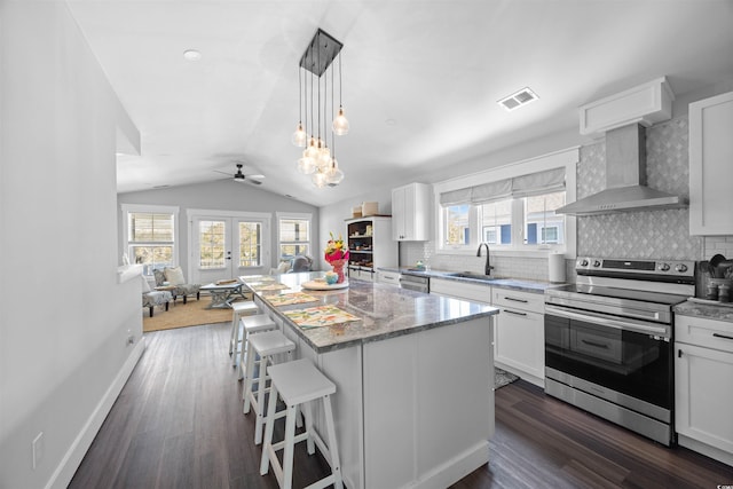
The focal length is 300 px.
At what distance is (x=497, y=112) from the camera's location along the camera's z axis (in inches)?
118

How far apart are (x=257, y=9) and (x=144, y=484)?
306 cm

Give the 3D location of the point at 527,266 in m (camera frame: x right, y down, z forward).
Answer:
(1.82, 0.25, 3.43)

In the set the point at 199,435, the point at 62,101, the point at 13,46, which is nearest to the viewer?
the point at 13,46

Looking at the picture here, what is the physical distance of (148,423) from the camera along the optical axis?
2287mm

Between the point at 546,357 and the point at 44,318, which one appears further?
the point at 546,357

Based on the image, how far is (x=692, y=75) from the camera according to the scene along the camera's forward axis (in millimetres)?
2127

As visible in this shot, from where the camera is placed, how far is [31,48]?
1447 mm

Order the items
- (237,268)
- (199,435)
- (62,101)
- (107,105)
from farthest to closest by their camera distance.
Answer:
(237,268)
(107,105)
(199,435)
(62,101)

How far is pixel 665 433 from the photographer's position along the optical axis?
1931 millimetres

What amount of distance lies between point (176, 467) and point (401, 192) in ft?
13.7

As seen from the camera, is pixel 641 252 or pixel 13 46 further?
pixel 641 252

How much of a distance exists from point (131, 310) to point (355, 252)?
3684mm

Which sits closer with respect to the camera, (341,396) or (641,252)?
(341,396)

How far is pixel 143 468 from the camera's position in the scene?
182 centimetres

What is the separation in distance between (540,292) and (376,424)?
1950 millimetres

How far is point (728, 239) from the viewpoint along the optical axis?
2.09 meters

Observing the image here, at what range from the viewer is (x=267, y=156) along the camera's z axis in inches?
226

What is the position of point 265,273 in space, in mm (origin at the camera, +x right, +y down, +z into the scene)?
(-2852, 806, 8508)

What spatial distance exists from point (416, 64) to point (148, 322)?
562cm

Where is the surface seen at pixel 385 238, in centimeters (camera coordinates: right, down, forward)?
(33, -10, 532)

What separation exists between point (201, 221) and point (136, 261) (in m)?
1.66

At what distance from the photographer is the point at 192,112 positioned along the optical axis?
143 inches
